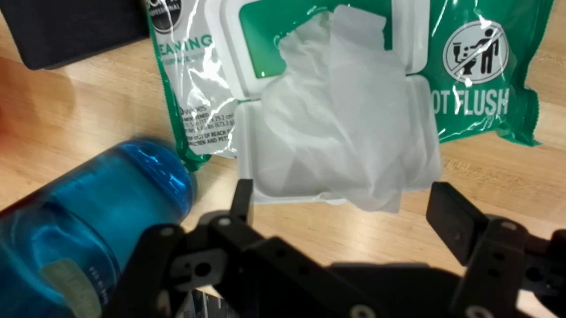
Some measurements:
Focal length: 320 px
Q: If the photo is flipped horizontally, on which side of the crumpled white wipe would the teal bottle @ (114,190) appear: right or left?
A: right
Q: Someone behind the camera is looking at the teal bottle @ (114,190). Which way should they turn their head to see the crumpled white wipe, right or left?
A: right
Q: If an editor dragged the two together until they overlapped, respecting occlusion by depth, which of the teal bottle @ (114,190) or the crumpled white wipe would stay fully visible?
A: the crumpled white wipe
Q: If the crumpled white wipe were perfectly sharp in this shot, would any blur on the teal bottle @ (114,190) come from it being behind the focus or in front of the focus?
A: behind the focus
